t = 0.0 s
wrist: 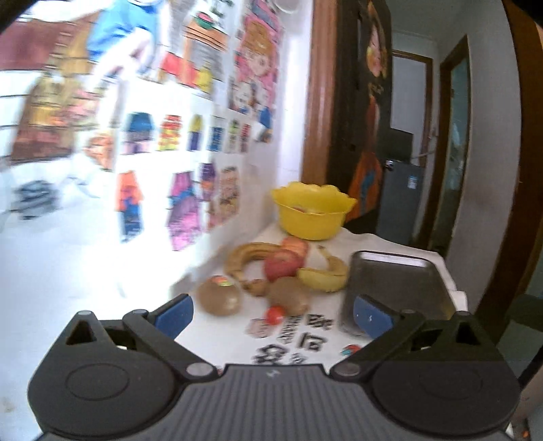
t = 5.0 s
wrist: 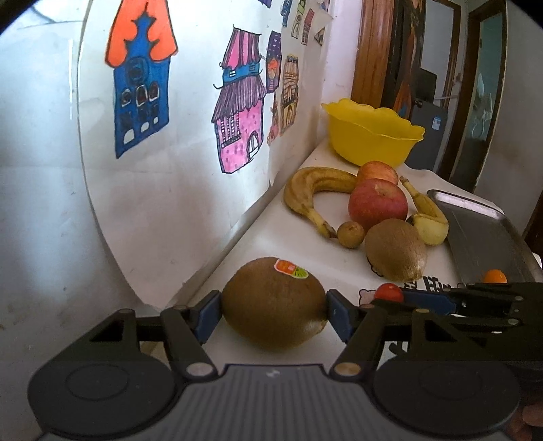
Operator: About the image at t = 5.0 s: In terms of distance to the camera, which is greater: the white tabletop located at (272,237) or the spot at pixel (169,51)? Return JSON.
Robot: {"estimate": "white tabletop located at (272,237)"}
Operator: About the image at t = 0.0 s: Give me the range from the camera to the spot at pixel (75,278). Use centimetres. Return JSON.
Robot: {"estimate_cm": 18.8}
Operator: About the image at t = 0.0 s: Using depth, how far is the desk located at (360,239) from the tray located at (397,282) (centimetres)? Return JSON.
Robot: {"estimate_cm": 22.7}
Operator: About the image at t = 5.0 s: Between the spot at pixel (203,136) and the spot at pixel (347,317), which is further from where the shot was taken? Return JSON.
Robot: {"estimate": "spot at pixel (203,136)"}
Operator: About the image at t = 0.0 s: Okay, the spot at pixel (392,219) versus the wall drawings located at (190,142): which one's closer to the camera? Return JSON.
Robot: {"estimate": "wall drawings located at (190,142)"}
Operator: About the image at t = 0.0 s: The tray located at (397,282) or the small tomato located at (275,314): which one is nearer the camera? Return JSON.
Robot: {"estimate": "small tomato"}
